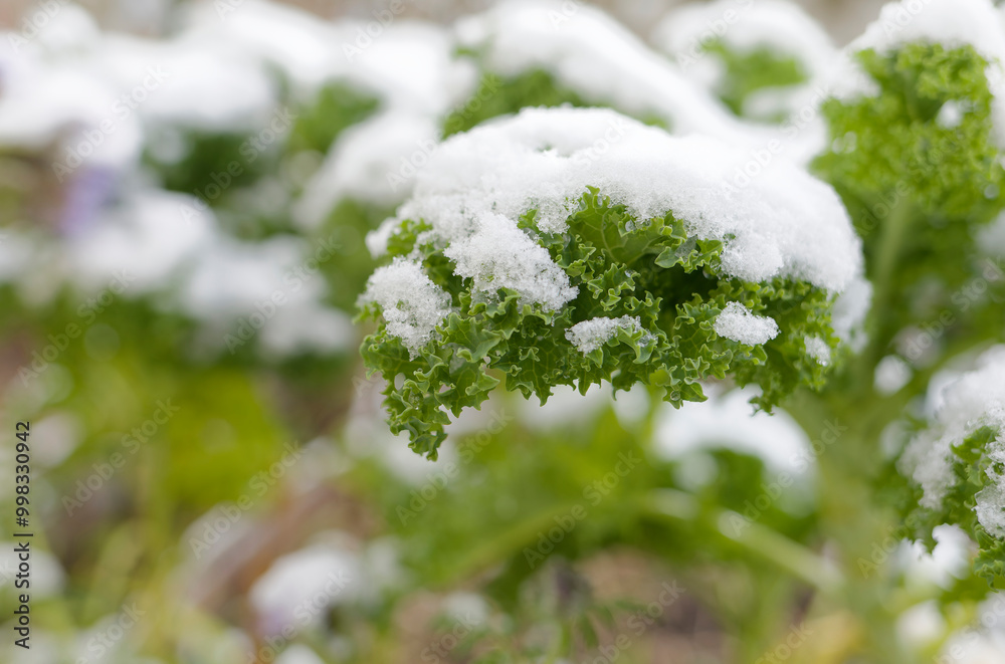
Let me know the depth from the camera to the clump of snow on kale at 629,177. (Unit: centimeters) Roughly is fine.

Roughly 28 cm

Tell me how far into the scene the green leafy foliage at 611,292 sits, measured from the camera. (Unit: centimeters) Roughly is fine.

Roughly 28 cm

